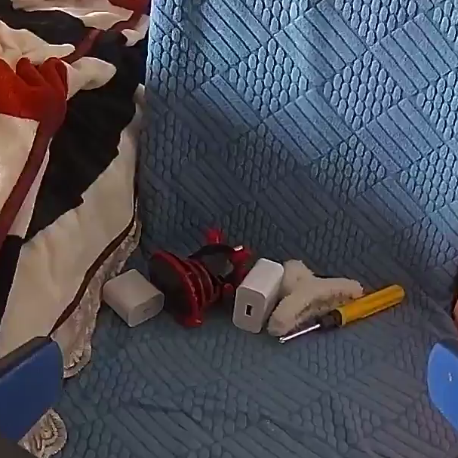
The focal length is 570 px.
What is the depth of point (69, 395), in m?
0.443
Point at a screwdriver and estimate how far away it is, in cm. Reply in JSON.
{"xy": [384, 298], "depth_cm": 58.7}
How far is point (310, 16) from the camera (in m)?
0.498
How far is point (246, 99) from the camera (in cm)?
54.3
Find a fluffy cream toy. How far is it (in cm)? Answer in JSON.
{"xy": [308, 295], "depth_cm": 54.9}
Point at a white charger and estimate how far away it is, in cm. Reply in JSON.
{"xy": [258, 295], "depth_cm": 52.3}
